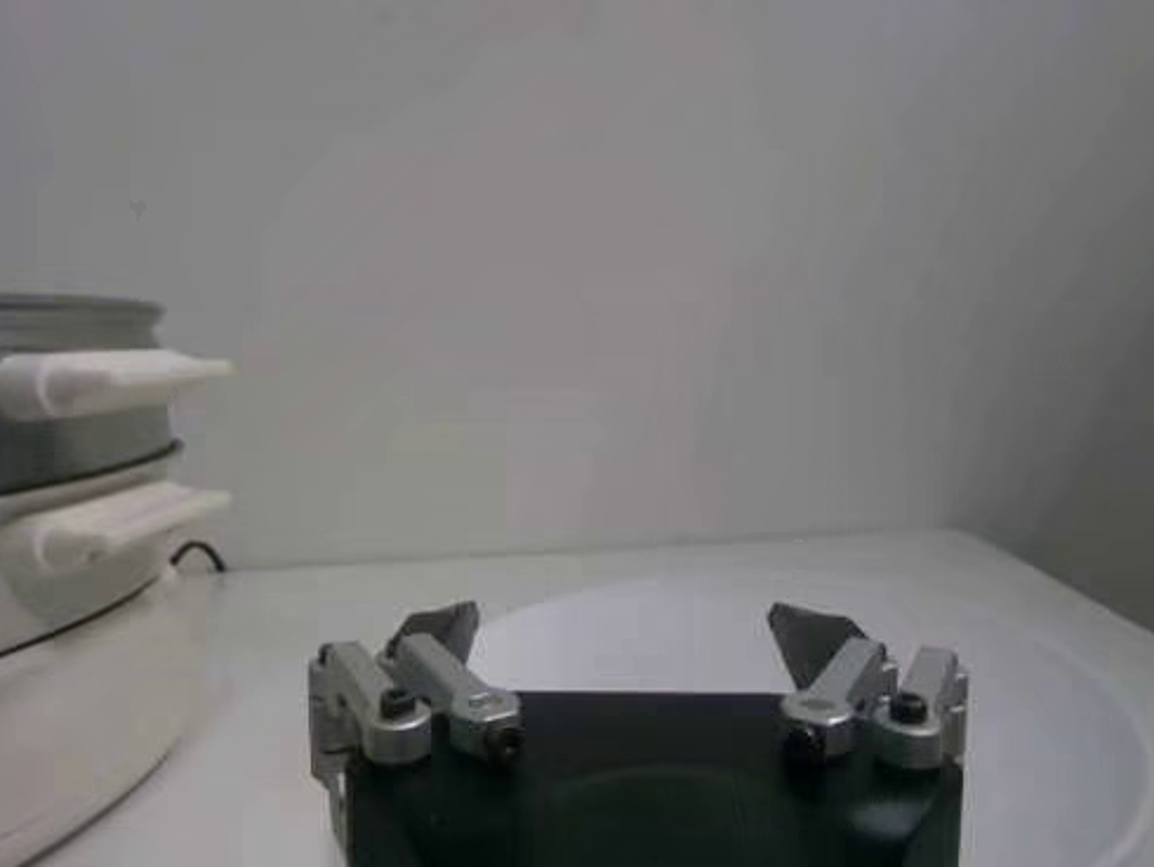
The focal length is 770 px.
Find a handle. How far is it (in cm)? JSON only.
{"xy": [107, 380], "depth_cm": 28.1}
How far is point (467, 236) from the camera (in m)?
0.65
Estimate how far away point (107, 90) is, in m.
0.65
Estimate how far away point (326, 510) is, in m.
0.69
